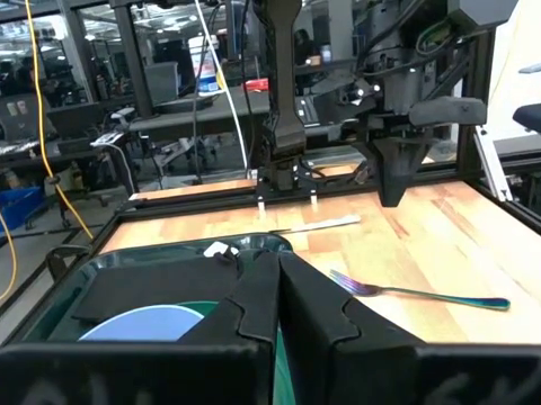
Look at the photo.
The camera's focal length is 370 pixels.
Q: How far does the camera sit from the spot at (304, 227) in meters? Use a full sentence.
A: As far as I can tell, the spot at (304, 227) is 0.645 m from the camera.
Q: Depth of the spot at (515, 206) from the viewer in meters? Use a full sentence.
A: Measured from the camera, the spot at (515, 206) is 0.620 m away.
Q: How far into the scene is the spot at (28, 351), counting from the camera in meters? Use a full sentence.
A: The z-distance from the camera to the spot at (28, 351) is 0.034 m.
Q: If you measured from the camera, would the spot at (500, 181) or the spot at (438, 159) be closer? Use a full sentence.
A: Comparing how far the spot at (500, 181) and the spot at (438, 159) are from the camera, the nearer is the spot at (500, 181).
